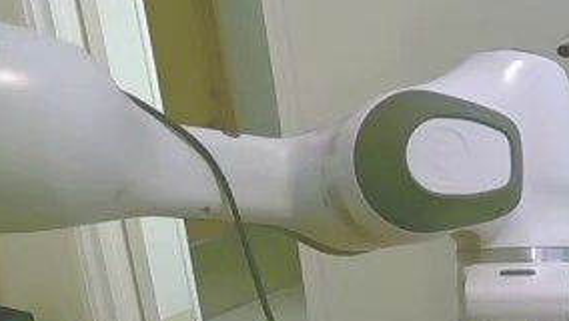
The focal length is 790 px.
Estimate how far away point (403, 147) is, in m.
0.448
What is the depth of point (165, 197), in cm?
50.1
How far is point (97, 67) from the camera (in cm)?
40.9
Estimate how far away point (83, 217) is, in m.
0.415
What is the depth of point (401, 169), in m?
0.448
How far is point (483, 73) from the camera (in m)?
0.497
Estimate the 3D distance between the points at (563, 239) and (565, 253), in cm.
0.9
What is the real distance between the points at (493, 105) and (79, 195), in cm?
25.2
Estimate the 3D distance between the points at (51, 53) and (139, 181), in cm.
9.7
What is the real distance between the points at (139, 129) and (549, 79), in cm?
25.7
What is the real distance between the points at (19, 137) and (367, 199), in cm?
18.9
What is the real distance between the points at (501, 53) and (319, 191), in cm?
14.7
